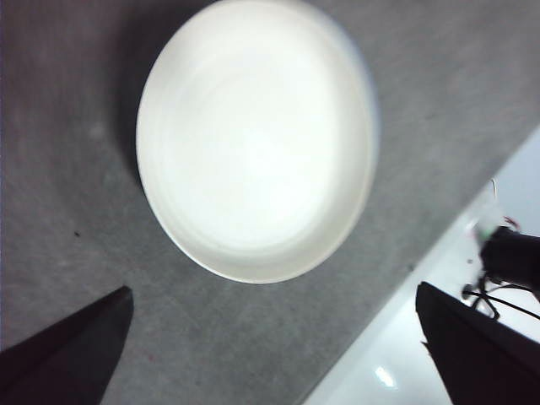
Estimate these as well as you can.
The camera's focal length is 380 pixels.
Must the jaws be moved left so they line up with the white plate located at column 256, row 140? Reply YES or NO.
YES.
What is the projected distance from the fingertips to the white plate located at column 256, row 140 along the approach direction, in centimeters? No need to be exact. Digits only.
20
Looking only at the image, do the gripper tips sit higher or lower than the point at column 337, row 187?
Lower.
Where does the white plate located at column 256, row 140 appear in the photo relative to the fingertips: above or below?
Above.
